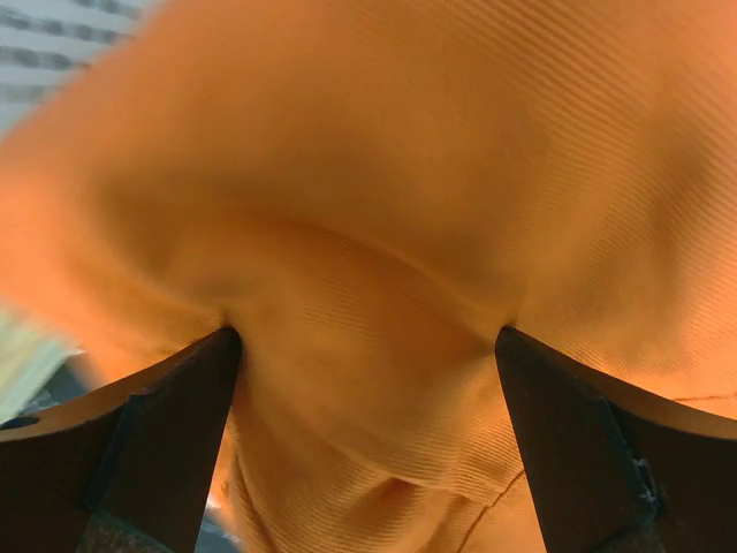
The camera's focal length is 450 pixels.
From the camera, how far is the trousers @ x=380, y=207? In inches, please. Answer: Roughly 4.6 in from the viewpoint.
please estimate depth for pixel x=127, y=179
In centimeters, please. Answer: Its depth is about 11.7 cm.
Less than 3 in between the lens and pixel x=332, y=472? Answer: no
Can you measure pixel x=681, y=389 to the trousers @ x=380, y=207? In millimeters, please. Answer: It comes to 123 mm.
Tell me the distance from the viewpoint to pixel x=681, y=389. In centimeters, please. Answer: About 15.2 cm from the camera.
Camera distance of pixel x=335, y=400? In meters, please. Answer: I'd estimate 0.136 m.
